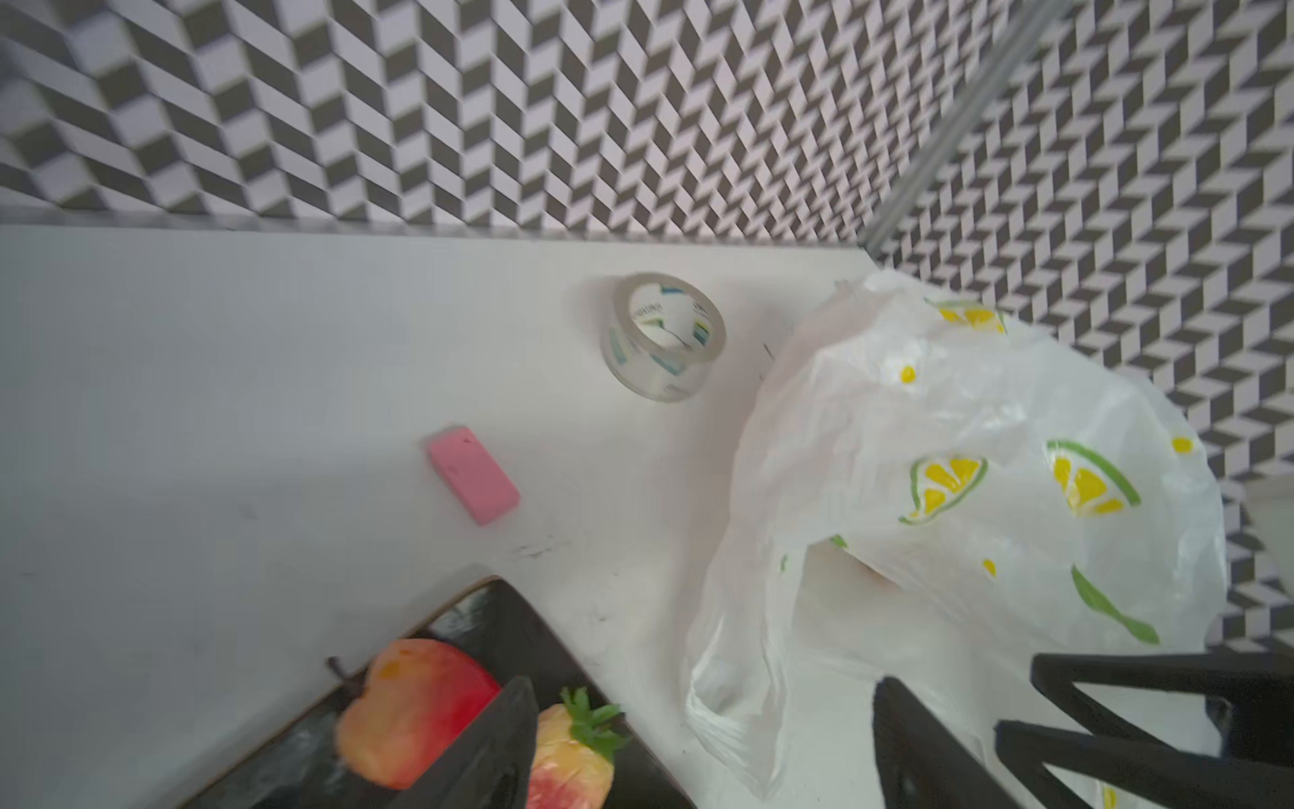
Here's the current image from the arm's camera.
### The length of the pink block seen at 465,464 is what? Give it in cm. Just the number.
6.5

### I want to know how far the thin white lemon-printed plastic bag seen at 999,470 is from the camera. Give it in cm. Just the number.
30.0

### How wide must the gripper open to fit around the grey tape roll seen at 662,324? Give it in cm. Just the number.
9.4

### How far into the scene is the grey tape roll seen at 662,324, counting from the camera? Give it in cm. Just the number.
44.4

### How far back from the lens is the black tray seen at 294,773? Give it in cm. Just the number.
19.6

